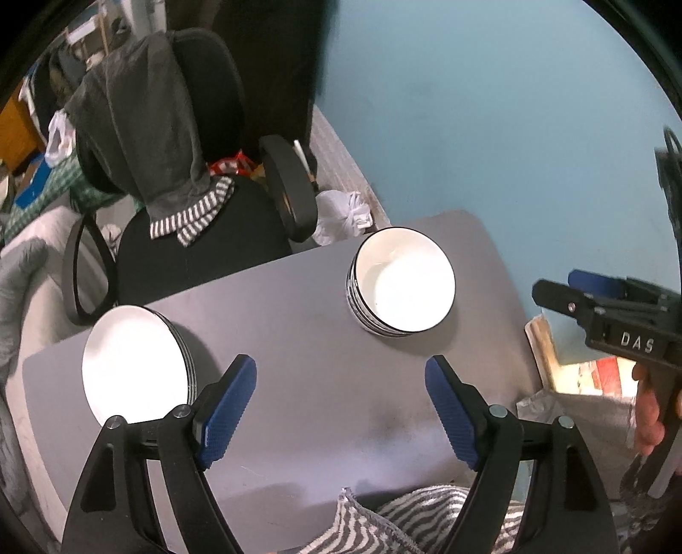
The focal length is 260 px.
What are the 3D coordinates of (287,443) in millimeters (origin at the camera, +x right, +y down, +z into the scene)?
(-61, 186, 264)

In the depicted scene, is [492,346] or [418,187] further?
[418,187]

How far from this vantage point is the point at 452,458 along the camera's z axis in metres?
0.281

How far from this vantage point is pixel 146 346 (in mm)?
248

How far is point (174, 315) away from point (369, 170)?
65.0 cm

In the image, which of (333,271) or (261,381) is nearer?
(261,381)

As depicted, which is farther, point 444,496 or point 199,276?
point 199,276

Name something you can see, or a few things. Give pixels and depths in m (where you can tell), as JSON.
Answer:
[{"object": "black office chair", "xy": [213, 255], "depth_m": 0.561}, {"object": "blue wall", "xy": [490, 107], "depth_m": 0.284}, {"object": "grey table", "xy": [299, 384], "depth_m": 0.290}, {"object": "striped cloth", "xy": [405, 524]}]

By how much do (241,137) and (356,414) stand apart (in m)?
0.629

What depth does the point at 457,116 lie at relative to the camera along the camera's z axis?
35.7cm

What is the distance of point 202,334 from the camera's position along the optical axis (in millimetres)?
289

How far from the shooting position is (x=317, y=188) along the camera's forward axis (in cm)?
116.3

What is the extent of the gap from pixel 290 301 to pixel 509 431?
0.287 metres

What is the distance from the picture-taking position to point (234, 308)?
30.6cm

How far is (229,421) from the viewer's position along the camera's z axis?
0.081 m

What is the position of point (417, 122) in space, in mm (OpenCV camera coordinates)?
(167, -346, 453)

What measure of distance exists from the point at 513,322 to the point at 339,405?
1.018ft

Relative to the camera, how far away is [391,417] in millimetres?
293
